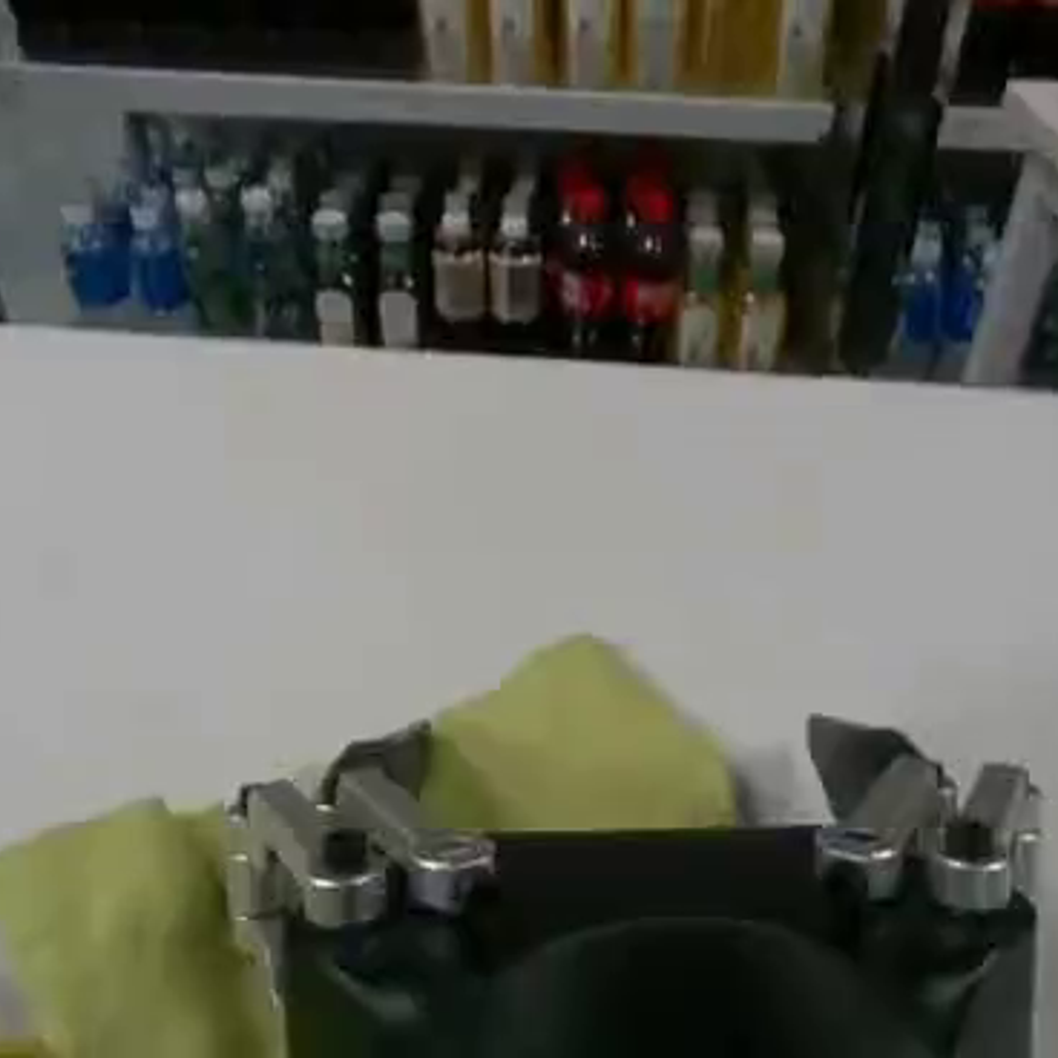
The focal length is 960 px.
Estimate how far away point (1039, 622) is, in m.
0.273
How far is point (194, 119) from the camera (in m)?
1.224
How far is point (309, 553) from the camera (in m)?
0.284
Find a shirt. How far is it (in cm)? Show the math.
Pixel: (570, 740)
Endpoints: (432, 733), (711, 733)
Apparent size = 711 - 432 = 279 px
True size ~ 6.8 cm
Distance from the camera = focal length * true size / apparent size = 960 * 6.8 / 279 = 23.4 cm
